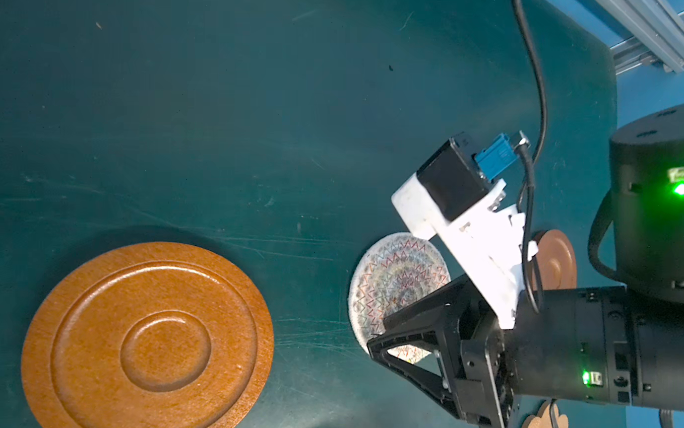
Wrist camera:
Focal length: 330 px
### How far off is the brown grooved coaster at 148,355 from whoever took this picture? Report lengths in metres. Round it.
0.18 m.

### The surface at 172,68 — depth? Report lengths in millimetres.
212 mm.

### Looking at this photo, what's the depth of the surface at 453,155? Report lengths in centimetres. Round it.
16 cm.

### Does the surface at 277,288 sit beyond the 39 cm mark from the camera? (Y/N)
N.

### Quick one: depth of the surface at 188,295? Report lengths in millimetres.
190 mm.

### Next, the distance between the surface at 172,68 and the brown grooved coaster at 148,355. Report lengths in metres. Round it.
0.14 m.

